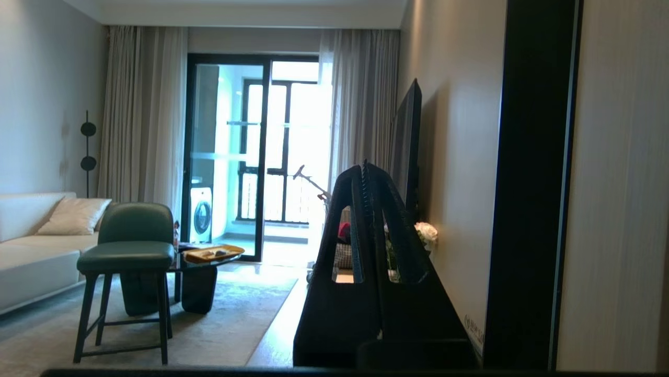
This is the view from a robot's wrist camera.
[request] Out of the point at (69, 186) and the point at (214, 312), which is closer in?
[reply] The point at (214, 312) is closest.
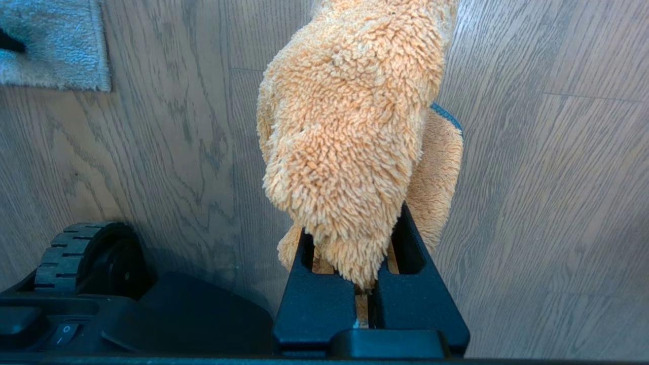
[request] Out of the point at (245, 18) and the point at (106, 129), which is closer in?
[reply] The point at (245, 18) is closest.
